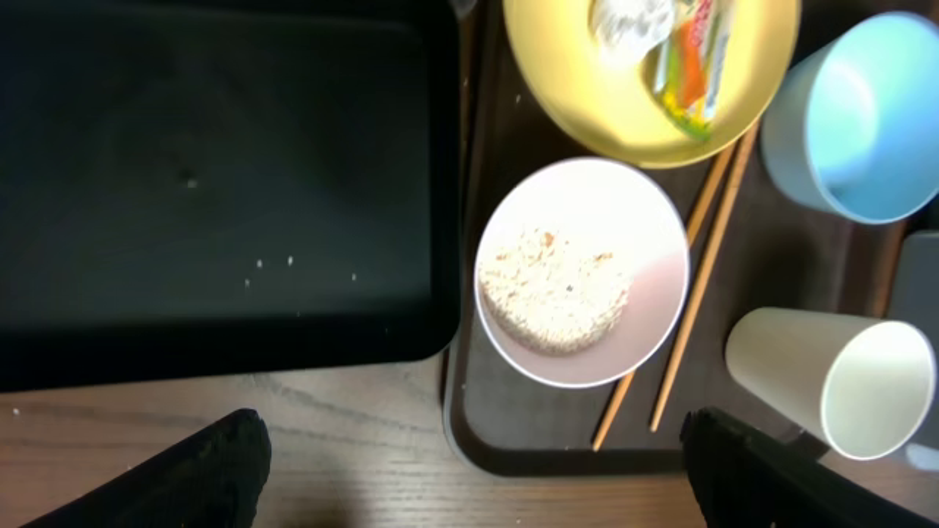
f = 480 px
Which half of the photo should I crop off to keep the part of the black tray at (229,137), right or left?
right
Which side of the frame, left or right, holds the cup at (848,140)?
right
